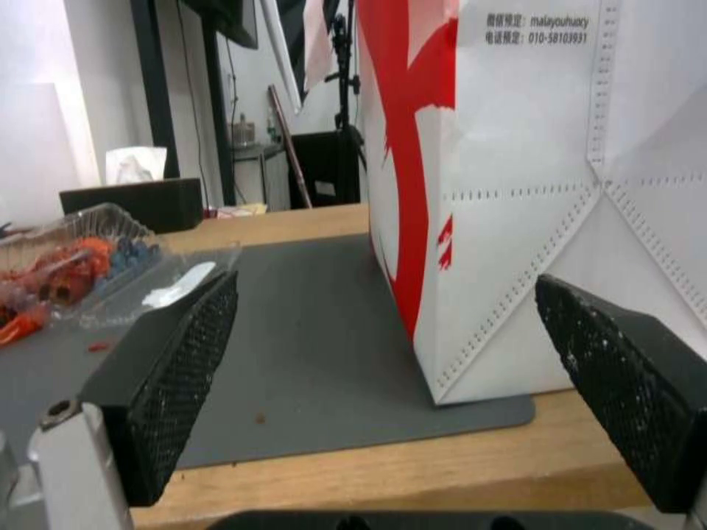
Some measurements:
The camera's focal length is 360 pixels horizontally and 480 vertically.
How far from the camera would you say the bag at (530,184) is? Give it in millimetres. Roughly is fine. 199
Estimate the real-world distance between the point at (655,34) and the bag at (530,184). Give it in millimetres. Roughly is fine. 86
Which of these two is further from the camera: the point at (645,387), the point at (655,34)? point at (655,34)
